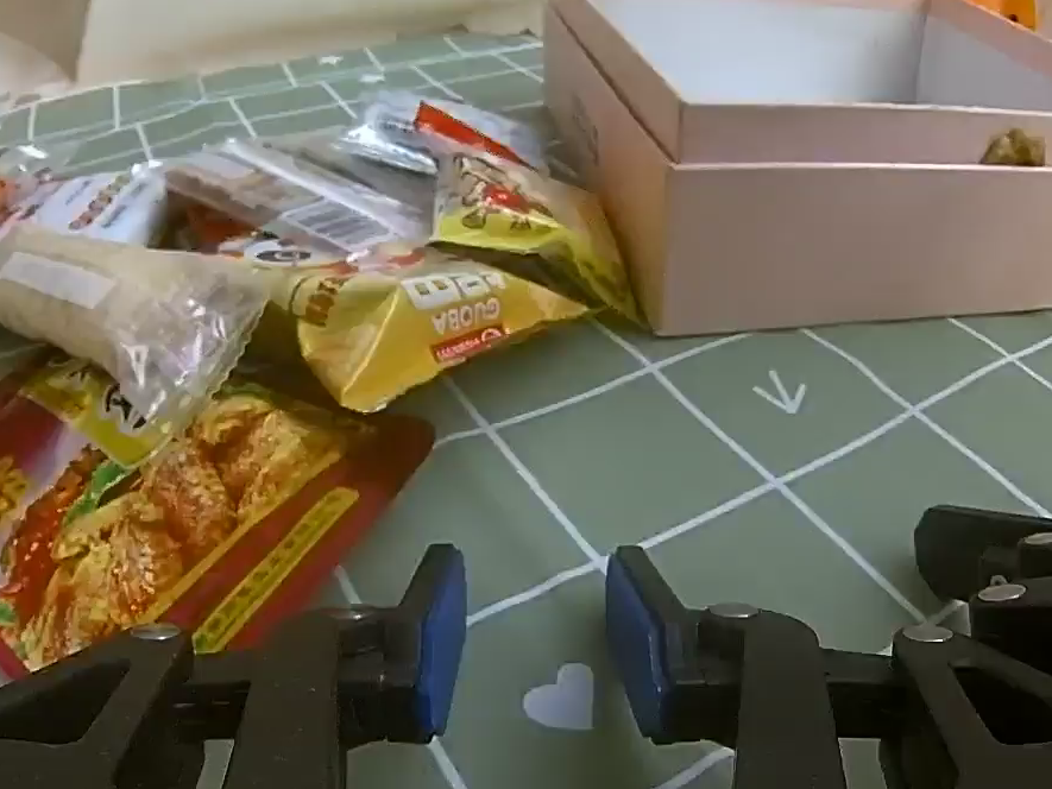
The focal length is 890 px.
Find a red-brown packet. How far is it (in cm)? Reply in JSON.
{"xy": [50, 518], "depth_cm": 16.4}
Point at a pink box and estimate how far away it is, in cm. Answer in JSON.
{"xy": [782, 137], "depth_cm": 21.4}
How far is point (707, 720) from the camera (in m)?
0.097
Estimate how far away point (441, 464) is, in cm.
20.3
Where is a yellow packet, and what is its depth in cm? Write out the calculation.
Position in the image: (492, 207)
Edges: (438, 187), (621, 262)
Size in pixels = √((621 - 438)² + (262 - 187)²) = 198 px
Real size ≈ 5.6 cm
Distance from the camera = focal length × real size / size in pixels = 890 × 5.6 / 198 = 25.2 cm
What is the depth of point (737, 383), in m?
0.227
